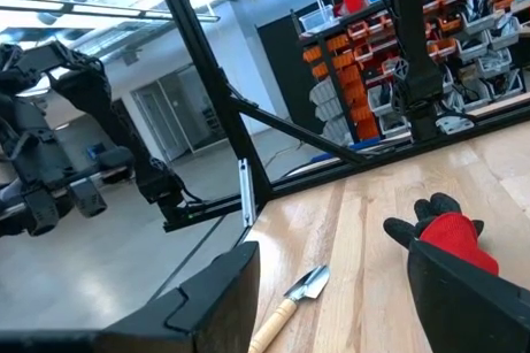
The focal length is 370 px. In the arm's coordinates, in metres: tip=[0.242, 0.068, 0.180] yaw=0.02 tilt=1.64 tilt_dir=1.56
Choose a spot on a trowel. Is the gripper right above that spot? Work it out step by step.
Trowel: at (289, 299)
Where the gripper would land: below the picture
Offset right in the picture: about -0.091 m
Offset up in the picture: about 0.271 m
Picture right, in the arm's axes = (cos(yaw), sin(yaw)) = (cos(0.02), sin(0.02)) = (1.000, 0.020)
Picture up, in the arm's axes = (-sin(yaw), cos(yaw)) = (-0.020, 1.000)
Move = offset right * picture right + offset up * picture up = -0.091 * (1.000, 0.020) + 0.271 * (-0.020, 1.000) = (-0.096, 0.269) m
Goal = tip + move = (0.242, 0.068) + (-0.096, 0.269) = (0.146, 0.337) m
Length of the move = sqrt((-0.096)^2 + 0.269^2) = 0.286 m
Lined up (within 0.02 m)? 0.286 >= 0.02, so no
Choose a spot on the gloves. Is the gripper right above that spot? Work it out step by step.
Gloves: at (446, 232)
Where the gripper would land: below the picture
Offset right in the picture: about 0.081 m
Offset up in the picture: about 0.200 m
Picture right, in the arm's axes = (cos(yaw), sin(yaw)) = (cos(0.02), sin(0.02)) = (1.000, 0.020)
Picture up, in the arm's axes = (-sin(yaw), cos(yaw)) = (-0.020, 1.000)
Move = offset right * picture right + offset up * picture up = 0.081 * (1.000, 0.020) + 0.200 * (-0.020, 1.000) = (0.077, 0.202) m
Goal = tip + move = (0.242, 0.068) + (0.077, 0.202) = (0.319, 0.270) m
Length of the move = sqrt(0.077^2 + 0.202^2) = 0.216 m
Lined up (within 0.02 m)? 0.216 >= 0.02, so no
